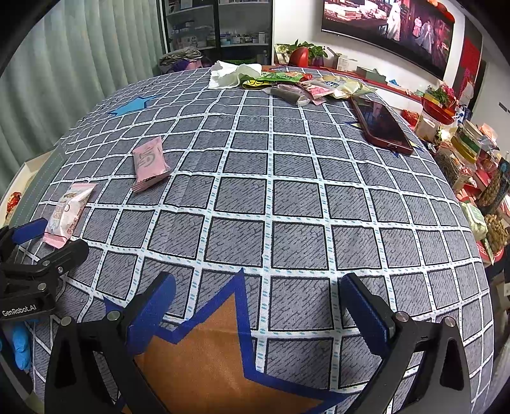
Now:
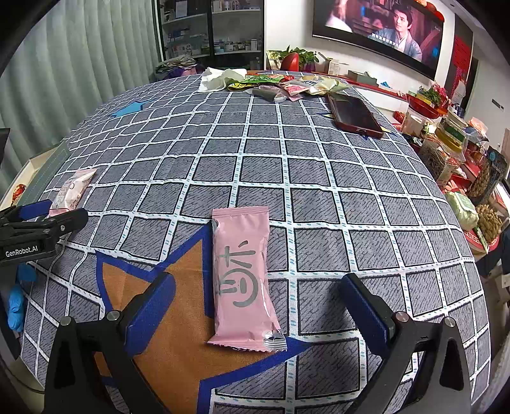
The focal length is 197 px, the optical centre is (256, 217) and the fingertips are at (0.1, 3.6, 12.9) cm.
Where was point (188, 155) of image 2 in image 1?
[205, 174]
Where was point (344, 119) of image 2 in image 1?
[373, 131]
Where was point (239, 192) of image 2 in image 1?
[274, 232]
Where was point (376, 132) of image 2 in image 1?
[407, 149]
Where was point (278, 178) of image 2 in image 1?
[317, 211]
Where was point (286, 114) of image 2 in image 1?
[313, 122]
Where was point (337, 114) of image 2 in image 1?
[365, 124]
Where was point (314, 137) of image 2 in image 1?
[347, 154]
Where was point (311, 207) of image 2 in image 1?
[354, 250]
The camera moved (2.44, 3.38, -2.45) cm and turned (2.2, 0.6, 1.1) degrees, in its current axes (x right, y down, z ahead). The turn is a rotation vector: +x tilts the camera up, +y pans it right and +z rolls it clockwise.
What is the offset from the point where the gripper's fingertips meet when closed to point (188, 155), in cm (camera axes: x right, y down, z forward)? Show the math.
Same point in image 1: (205, 174)
Lens distortion: too large to triangulate
Estimated depth ≈ 18.7 cm
Right of the camera ≈ -7.1 cm
Down from the camera ≈ -6.4 cm
Offset = (right, down, depth) - fingertips = (-7.1, -6.4, 18.7) - (0.1, 3.6, 12.9) = (-7.2, -10.0, 5.8) cm
Between the fingers? no
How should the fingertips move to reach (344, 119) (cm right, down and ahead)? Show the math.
Same point in image 1: (373, 131)
Lens distortion: too large to triangulate
Estimated depth ≈ 23.5 cm
Right of the camera ≈ 12.4 cm
Down from the camera ≈ -14.0 cm
Offset = (right, down, depth) - fingertips = (12.4, -14.0, 23.5) - (0.1, 3.6, 12.9) = (12.3, -17.6, 10.6) cm
Between the fingers? no
